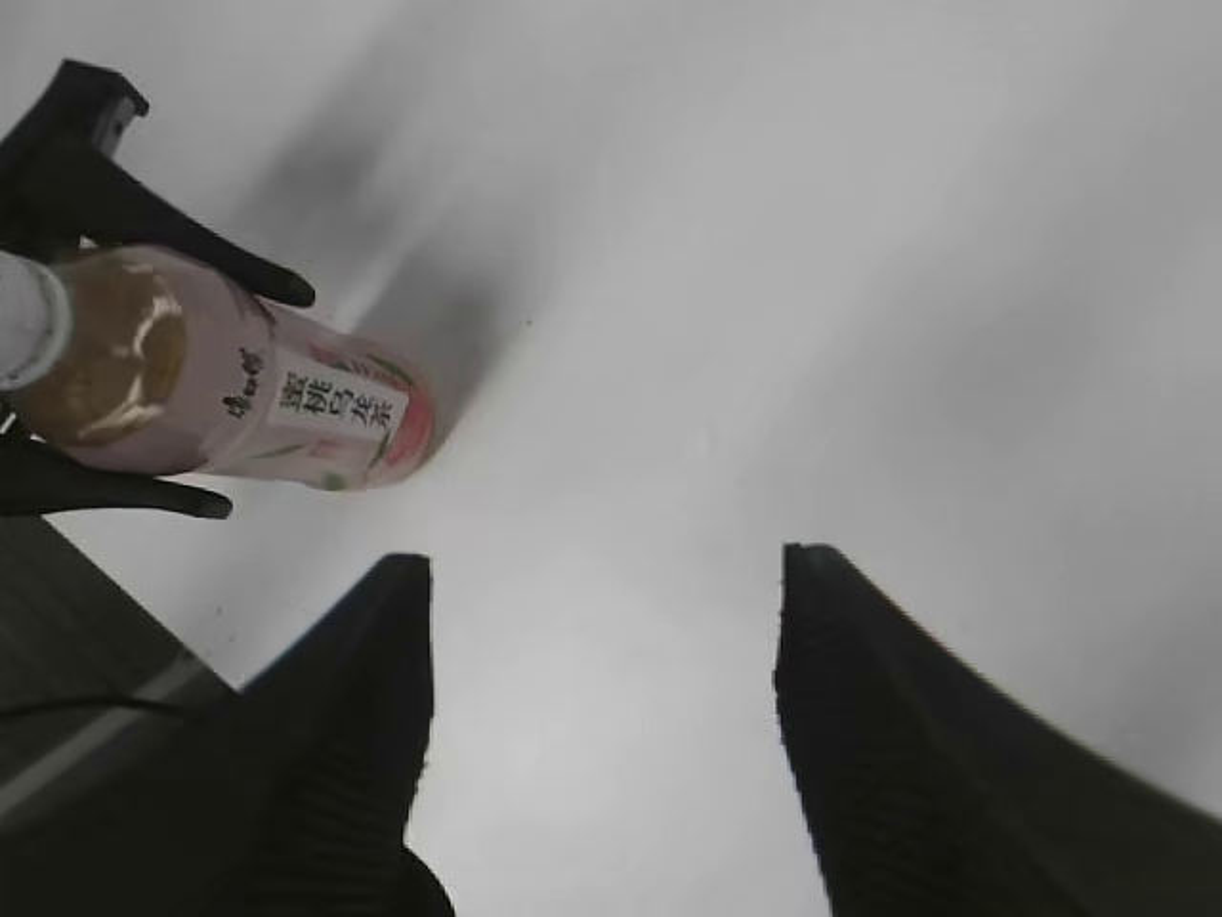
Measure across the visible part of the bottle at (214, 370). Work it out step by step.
Real span ≈ 5.3 cm
Edges: (206, 469), (223, 275)
Apparent span = sqrt((223 - 206)^2 + (469 - 275)^2) = 195 px
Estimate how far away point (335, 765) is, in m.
0.084
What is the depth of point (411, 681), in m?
0.109
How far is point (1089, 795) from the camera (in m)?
0.068
